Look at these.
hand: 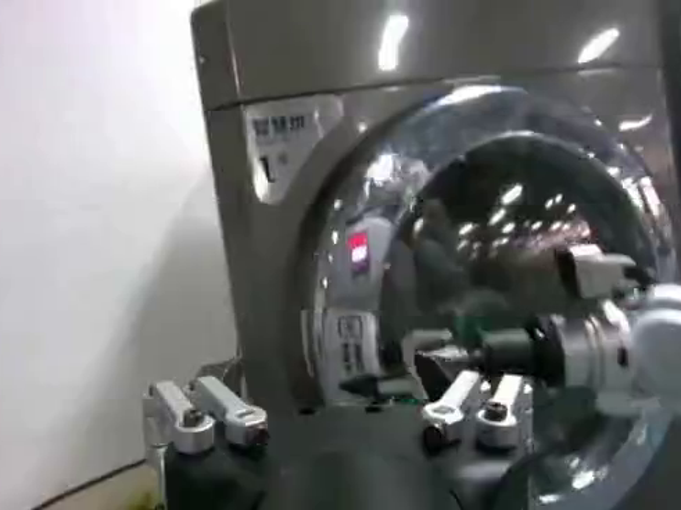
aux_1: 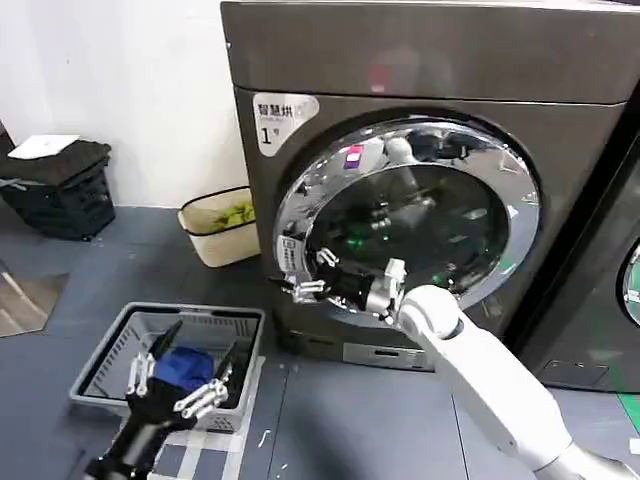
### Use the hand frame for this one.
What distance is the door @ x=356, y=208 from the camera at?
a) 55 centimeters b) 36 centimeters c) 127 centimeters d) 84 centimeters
a

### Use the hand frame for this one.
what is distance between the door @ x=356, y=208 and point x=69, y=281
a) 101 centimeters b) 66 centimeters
a

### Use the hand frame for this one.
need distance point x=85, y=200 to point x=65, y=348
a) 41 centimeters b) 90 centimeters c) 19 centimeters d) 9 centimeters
a

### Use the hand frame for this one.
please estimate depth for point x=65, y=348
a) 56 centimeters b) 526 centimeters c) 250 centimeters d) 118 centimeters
d

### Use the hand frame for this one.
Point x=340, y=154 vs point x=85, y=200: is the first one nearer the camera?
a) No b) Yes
b

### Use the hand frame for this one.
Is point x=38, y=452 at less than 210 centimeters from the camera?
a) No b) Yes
b

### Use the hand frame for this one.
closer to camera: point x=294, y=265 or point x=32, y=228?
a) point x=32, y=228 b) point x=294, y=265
b

